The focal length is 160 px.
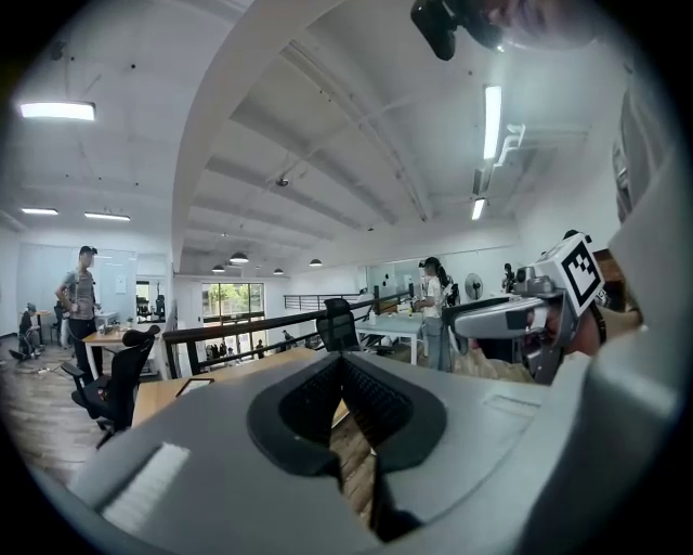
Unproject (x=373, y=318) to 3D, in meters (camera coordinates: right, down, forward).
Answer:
(0.393, 0.559, 2.029)

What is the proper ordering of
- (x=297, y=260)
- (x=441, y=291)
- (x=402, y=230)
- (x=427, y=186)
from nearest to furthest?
(x=441, y=291), (x=427, y=186), (x=402, y=230), (x=297, y=260)

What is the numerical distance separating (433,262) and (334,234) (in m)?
5.449

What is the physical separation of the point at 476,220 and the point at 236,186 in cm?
683.1

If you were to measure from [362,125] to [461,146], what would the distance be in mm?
1876

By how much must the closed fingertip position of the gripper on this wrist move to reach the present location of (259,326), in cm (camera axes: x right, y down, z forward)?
(-65.8, 35.8, 106.2)

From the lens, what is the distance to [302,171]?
8.865 ft

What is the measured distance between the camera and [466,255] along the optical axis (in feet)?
14.479

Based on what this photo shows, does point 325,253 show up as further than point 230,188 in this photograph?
Yes

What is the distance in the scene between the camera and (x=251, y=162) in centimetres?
263.0

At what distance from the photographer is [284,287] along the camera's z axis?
745.8 cm

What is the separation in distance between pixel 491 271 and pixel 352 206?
4693 millimetres

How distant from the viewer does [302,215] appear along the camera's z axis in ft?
16.694

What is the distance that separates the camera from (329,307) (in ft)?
4.815

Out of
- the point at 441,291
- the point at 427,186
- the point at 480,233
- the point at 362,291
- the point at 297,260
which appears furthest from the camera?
the point at 297,260

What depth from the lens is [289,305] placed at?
7.388 m

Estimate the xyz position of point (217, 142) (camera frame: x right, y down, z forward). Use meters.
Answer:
(-2.153, -2.275, 1.926)

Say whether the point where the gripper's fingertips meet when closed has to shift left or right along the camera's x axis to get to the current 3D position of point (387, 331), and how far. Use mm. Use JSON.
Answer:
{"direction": "right", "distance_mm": 498}

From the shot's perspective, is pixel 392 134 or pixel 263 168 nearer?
pixel 392 134

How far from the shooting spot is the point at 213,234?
15.926 feet

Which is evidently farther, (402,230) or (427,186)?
(402,230)

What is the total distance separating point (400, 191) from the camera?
12.630ft

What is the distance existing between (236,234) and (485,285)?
8.211 metres

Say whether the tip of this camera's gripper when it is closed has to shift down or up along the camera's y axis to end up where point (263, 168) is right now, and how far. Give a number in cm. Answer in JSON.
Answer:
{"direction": "up", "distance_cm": 227.6}

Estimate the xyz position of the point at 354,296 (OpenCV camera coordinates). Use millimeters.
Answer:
(505, 904, 6641)

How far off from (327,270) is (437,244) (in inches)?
176.16

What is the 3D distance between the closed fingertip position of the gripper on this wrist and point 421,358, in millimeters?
3071
